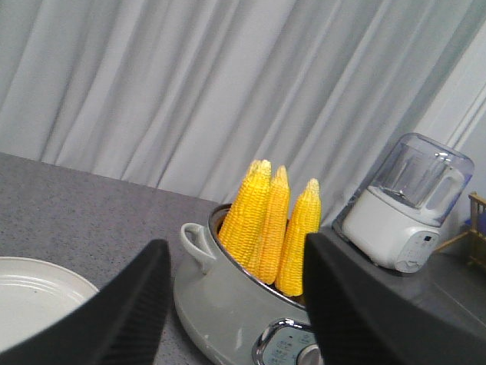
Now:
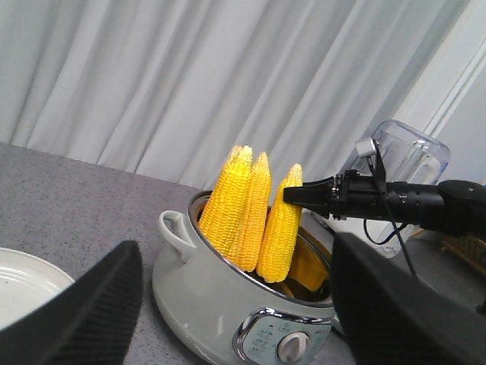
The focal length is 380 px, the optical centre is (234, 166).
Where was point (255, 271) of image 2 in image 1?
[274, 284]
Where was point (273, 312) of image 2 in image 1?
[292, 323]
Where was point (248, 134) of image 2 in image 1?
[266, 151]
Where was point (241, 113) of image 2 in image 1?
[260, 128]
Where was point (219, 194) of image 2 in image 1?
[238, 206]
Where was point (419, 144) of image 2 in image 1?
[441, 156]
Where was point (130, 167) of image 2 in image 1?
[153, 183]
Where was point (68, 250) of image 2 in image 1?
[94, 262]
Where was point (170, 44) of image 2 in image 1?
[190, 63]
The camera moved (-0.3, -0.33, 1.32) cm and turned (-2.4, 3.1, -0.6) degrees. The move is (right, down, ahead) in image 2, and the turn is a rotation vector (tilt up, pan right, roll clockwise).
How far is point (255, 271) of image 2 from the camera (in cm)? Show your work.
Same point in image 1: (274, 284)
Lens distortion: small
With the camera's turn undone = (274, 284) rotated by (2.4, -3.1, 0.6) degrees = (252, 267)
Parallax in y = 267 - 271 = -4 px, too small to triangulate
Estimated depth ≈ 57.5 cm
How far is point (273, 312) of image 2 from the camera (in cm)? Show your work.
Same point in image 1: (292, 323)
Lens distortion: small
With the camera's turn undone = (292, 323) rotated by (2.4, -3.1, 0.6) degrees = (269, 304)
Parallax in y = 304 - 312 = -8 px, too small to triangulate
Estimated depth ≈ 40.8 cm
